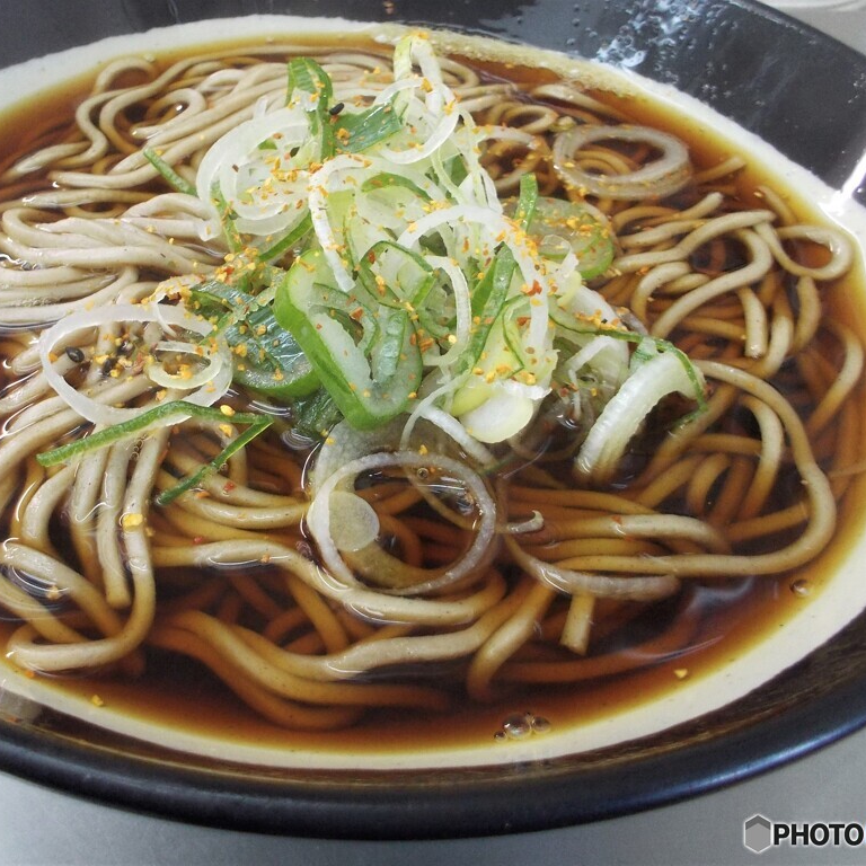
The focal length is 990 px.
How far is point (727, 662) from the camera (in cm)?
14.5
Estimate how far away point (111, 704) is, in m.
0.139
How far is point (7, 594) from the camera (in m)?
0.149
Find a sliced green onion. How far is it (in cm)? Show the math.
Position in the image: (139, 427)
Edges: (35, 454), (266, 416)
Apparent size = sqrt((266 - 35)^2 + (454 - 416)^2) = 234 px
True size: about 3.6 cm
Depth = focal length * true size / apparent size = 990 * 3.6 / 234 = 15.2 cm
